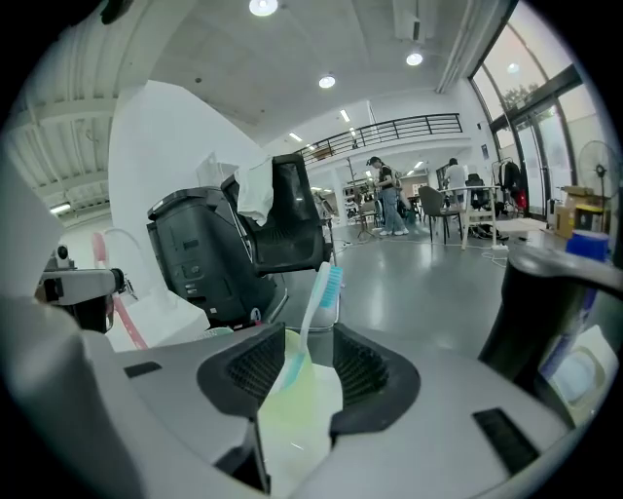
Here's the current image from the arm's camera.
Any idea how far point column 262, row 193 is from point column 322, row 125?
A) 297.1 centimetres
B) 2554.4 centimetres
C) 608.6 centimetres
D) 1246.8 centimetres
C
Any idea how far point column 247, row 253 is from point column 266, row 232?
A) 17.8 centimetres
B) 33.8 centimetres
B
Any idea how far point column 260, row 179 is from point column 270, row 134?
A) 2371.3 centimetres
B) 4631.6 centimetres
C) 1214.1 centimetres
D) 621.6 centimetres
D
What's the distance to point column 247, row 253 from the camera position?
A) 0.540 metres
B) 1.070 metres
B
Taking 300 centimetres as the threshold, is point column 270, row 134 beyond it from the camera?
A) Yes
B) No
A
